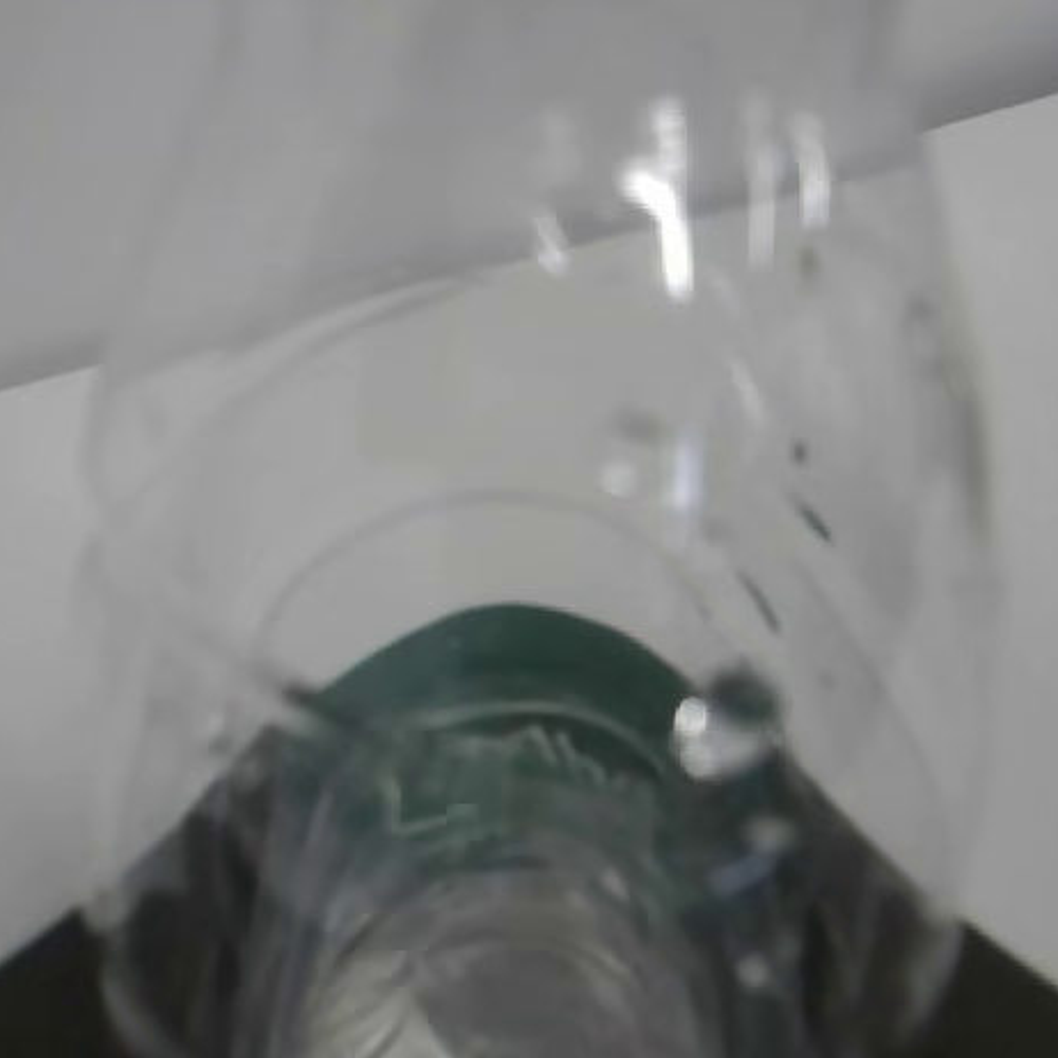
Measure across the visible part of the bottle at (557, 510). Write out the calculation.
Real size ≈ 20.9 cm
Endpoints: (99, 510), (988, 510)
Size in the image = 988 - 99 = 889 px
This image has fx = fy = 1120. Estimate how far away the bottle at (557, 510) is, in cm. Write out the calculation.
Distance = focal length · real size / size in the image = 1120 · 20.9 / 889 = 26.3 cm
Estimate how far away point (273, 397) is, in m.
0.30
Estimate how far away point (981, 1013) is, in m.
0.07
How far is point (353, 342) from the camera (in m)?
0.32
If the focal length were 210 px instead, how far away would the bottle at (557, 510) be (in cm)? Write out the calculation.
Distance = focal length · real size / size in the image = 210 · 20.9 / 889 = 4.9 cm
